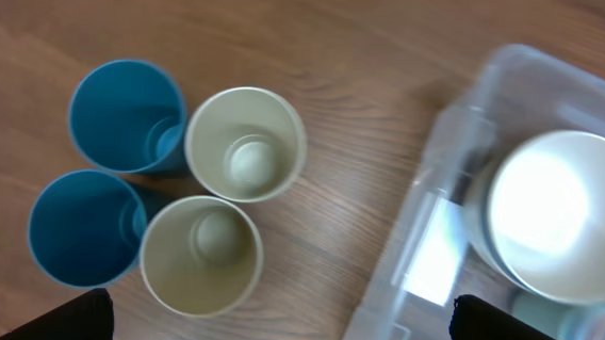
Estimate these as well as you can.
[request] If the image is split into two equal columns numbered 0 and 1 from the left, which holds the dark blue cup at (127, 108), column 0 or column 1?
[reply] Column 0
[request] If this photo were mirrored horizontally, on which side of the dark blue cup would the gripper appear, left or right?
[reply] Left
